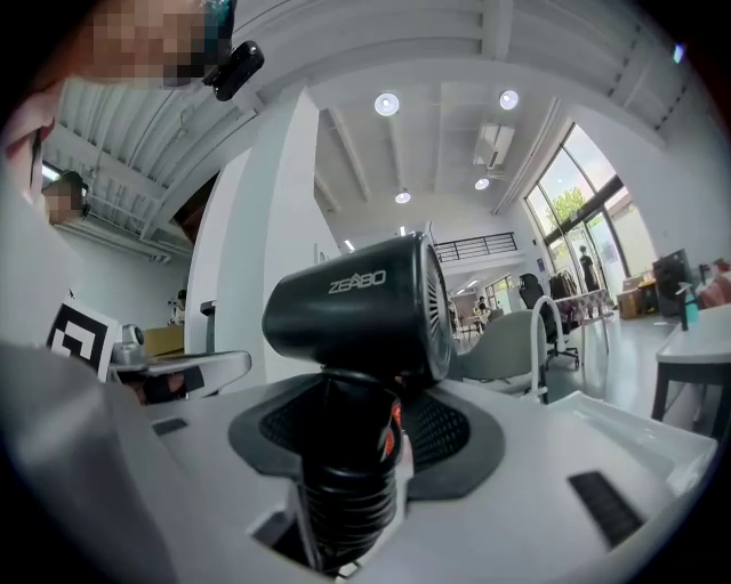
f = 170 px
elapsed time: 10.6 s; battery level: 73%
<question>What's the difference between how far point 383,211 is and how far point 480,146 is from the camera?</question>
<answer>The gap is 2.6 m.</answer>
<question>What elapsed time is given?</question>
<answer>The elapsed time given is 10.6 s.</answer>
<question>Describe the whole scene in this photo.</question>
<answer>A fisheye view shows a bright indoor space with white walls, a high ceiling with round lights, and tall windows on the right. A black rounded device sits in the middle, above a light-coloured surface with dark parts around it. Chairs, tables and other items are in the background, and people with blurred faces are at the left.</answer>
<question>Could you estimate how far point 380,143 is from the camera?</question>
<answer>Estimated at 3.8 m.</answer>
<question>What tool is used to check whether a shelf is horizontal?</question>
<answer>A spirit level</answer>
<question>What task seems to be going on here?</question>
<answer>A gripper seems to be picking up or handling a black hair dryer.</answer>
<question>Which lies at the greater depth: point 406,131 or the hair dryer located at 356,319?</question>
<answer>Point 406,131, it's more distant.</answer>
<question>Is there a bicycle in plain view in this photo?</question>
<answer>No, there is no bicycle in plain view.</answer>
